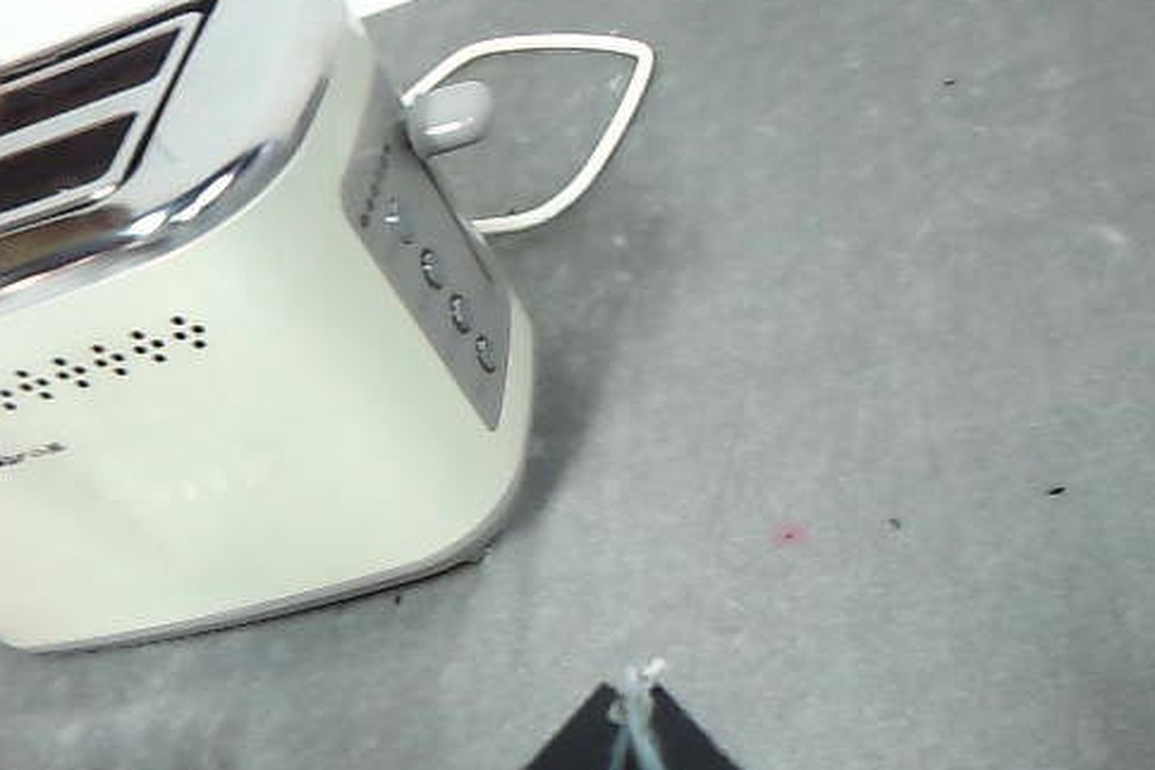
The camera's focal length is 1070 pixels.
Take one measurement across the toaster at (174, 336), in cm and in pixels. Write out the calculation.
True size ≈ 21.6 cm
Opposite edges: (98, 31), (245, 620)
Size in pixels = √((245 − 98)² + (620 − 31)²) = 607 px
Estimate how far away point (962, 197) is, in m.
0.456
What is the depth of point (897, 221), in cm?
46.0
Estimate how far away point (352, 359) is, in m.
0.334
